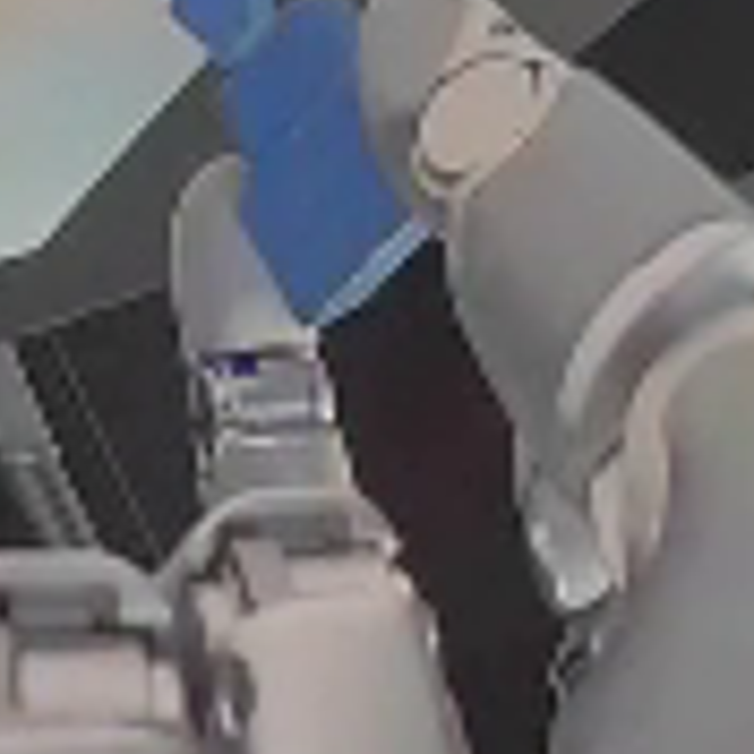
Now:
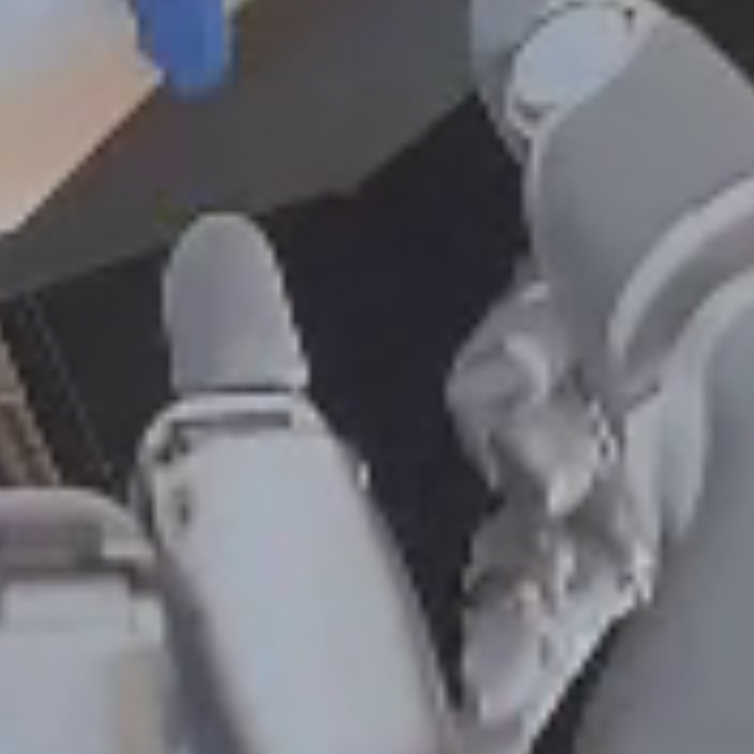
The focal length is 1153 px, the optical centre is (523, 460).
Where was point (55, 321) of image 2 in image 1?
[84, 362]
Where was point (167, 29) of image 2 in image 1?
[204, 1]
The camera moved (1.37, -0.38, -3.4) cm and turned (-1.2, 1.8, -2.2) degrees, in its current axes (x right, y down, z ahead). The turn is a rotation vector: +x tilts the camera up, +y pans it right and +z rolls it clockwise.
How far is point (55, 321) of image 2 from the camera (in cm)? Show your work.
Match in image 1: (84, 362)
Lens distortion: too large to triangulate
Estimated depth ≈ 94.6 cm
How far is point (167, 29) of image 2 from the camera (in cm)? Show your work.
Match in image 1: (204, 1)
Lens distortion: too large to triangulate
Estimated depth ≈ 23.8 cm
